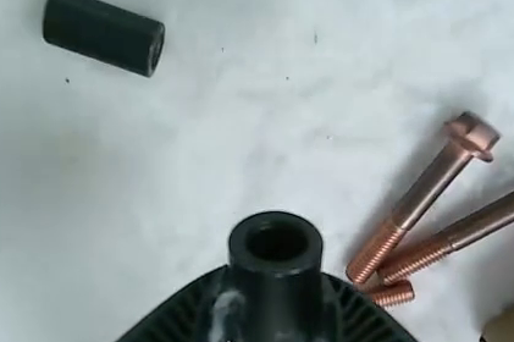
In a Ken Burns effect going from the loose sleeve at pixel (104, 31) to the black sleeve at pixel (275, 330), does the view drift right or left?
(A) right
(B) left
A
If the lens is focused on the loose sleeve at pixel (104, 31), should I tell the photographer to turn the focus nearer or farther to sharpen the black sleeve at pixel (275, 330)?
(A) farther
(B) nearer
B
Which way could the black sleeve at pixel (275, 330) slide in the image and risk hitting the loose sleeve at pixel (104, 31), right or left?
(A) right
(B) left
B
Is it false that the black sleeve at pixel (275, 330) is closer to the camera than the loose sleeve at pixel (104, 31)?
(A) no
(B) yes
A
